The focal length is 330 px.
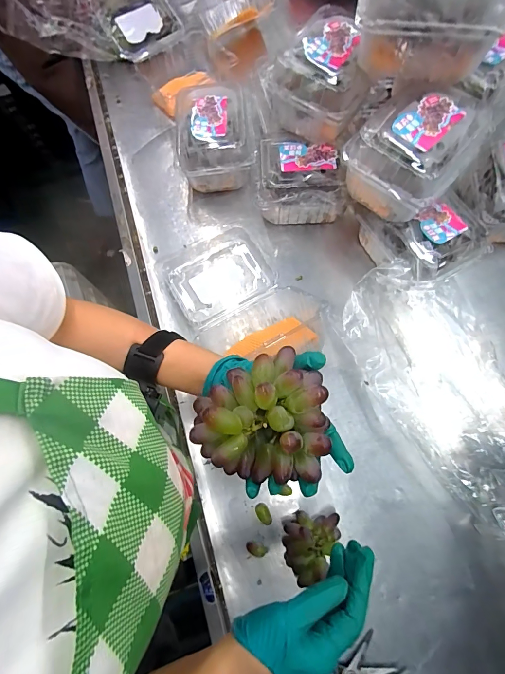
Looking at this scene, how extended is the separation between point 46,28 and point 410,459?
958mm

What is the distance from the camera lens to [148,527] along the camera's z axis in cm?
19.6

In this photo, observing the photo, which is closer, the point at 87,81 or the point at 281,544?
the point at 281,544

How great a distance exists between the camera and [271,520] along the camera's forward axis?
46.2 centimetres

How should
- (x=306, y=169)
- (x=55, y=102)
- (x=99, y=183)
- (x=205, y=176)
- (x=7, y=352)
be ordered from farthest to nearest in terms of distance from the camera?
(x=99, y=183) > (x=55, y=102) > (x=205, y=176) > (x=306, y=169) > (x=7, y=352)

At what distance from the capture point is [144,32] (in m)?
0.744

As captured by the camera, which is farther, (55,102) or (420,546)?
(55,102)

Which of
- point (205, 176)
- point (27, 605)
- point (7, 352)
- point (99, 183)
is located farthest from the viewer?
point (99, 183)

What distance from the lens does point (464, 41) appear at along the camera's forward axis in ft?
1.325

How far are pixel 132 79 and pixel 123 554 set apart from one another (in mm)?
968

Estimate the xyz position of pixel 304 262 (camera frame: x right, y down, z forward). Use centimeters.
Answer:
(9.5, -13.6, 61.0)

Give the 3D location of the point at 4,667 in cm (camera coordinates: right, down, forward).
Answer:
(-10.4, 13.8, 13.9)

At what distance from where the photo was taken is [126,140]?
0.724 metres

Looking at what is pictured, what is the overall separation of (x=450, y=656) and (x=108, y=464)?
1.752 ft

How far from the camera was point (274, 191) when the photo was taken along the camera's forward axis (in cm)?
57.3

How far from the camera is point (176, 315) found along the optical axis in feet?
1.821

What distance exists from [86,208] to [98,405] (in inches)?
71.39

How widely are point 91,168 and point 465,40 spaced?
1.381 meters

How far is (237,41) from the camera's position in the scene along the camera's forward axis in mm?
828

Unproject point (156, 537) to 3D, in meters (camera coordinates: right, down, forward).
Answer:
(-0.058, 0.120, 0.199)

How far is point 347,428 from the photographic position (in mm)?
505

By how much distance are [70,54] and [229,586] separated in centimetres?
107.3

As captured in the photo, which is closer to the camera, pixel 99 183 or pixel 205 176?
pixel 205 176
